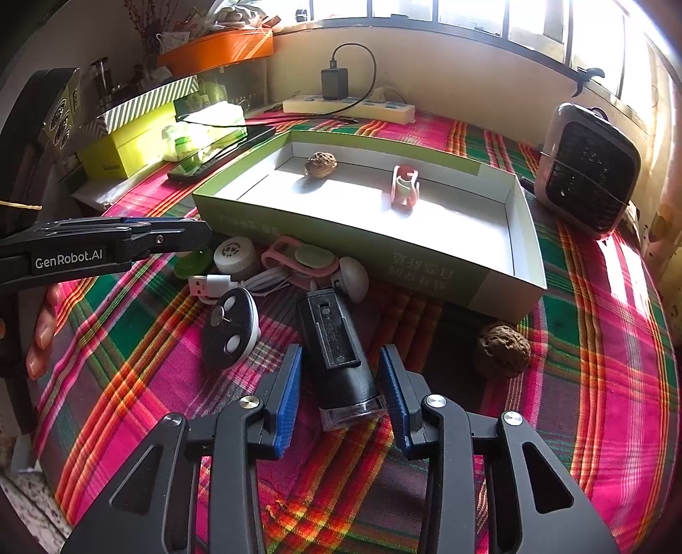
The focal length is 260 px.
Which is nearer to the camera, would you say: the point at column 547, row 255 or the point at column 389, row 347? point at column 389, row 347
Which is nearer to the camera, would you say: the point at column 169, row 335 or the point at column 279, row 203? point at column 169, row 335
Which is nearer to the camera, would you say: the point at column 552, row 289 or the point at column 279, row 196? point at column 552, row 289
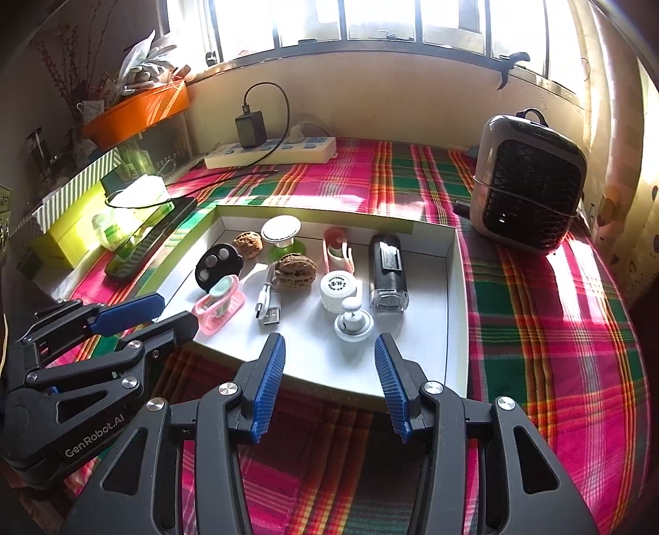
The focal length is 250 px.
Which is nearer to the camera, would you say: the point at column 425, row 130 or the point at column 274, row 384? point at column 274, row 384
Which is nearer to the camera, would you say: the point at column 147, row 117 or the point at column 333, row 478? point at column 333, row 478
Which is nearer to the camera, would you say: the point at column 261, row 480 or the point at column 455, row 269? point at column 261, row 480
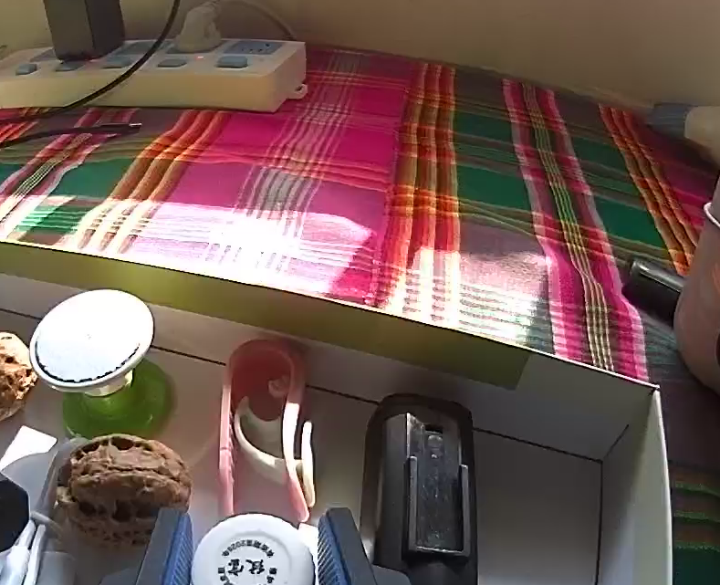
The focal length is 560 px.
Which is nearer to the camera, would you say: the point at column 222, row 473 or the point at column 167, row 109? point at column 222, row 473
Which is nearer to the camera, would you say: the point at column 599, row 227 or the point at column 399, row 15? point at column 599, row 227
Which is nearer to the camera, would you say: the point at column 678, row 294 or the point at column 346, row 417? point at column 346, row 417
